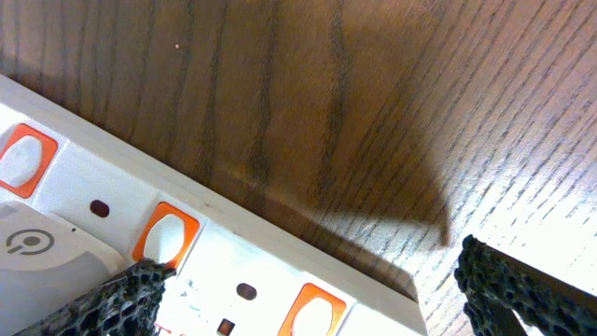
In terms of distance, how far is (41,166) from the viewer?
0.329 ft

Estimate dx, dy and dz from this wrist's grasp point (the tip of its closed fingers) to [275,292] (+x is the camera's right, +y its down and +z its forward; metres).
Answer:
(-0.006, 0.007, 0.005)

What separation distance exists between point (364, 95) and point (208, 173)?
64 mm

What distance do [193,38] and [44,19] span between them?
0.06 meters

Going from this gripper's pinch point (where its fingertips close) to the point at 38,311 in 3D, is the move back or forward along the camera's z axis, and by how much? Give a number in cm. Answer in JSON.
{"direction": "back", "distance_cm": 2.4}

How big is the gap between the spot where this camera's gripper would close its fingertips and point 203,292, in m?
0.03

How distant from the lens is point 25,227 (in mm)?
81

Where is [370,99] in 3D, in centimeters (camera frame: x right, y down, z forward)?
(2.4, -2.2, 9.8)

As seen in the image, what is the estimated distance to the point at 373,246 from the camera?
111 mm

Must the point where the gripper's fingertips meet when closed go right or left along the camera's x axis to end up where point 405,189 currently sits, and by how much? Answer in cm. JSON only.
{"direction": "right", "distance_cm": 3.8}

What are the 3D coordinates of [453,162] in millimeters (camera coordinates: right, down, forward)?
(52, -1, 98)

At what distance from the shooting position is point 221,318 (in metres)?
0.10

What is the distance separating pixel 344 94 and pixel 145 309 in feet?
0.29

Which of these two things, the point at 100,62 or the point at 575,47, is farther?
the point at 100,62

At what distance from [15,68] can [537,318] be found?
0.607 feet

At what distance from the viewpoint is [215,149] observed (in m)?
0.11

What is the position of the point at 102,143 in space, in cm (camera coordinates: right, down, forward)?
(-7.0, -0.8, 10.8)

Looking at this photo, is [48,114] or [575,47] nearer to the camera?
[575,47]

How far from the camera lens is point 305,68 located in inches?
3.91

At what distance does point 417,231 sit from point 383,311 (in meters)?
0.03

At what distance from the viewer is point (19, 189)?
0.327ft

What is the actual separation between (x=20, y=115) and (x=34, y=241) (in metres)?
0.05

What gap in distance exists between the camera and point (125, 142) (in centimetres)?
11.7

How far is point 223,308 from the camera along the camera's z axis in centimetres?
10.0
